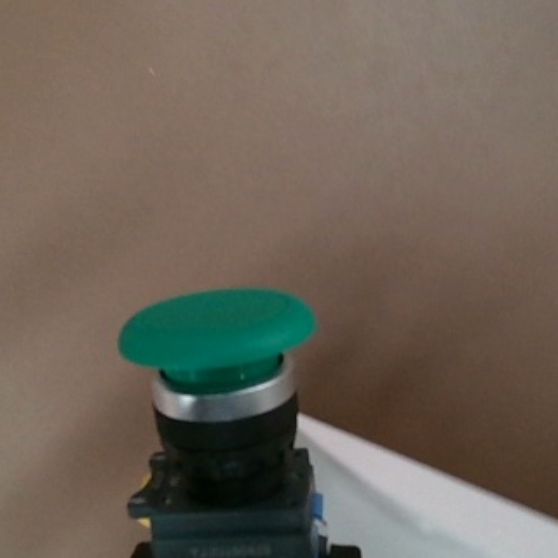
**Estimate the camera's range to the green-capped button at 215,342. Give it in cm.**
12.5 cm or so.

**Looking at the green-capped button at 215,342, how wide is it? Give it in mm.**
37 mm or so.

